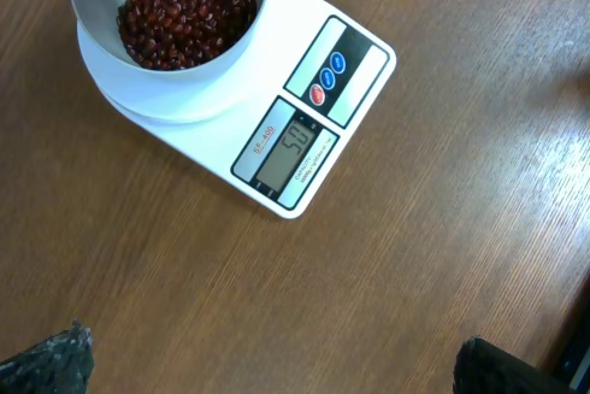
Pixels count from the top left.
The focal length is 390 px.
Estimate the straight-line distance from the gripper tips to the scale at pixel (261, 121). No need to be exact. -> about 220 millimeters
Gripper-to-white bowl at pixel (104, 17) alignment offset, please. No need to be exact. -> left 118 millimeters / up 78 millimeters
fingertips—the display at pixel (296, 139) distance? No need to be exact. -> about 217 millimeters
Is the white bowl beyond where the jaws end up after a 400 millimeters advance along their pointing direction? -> no
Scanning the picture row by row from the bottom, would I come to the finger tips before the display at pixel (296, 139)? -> yes
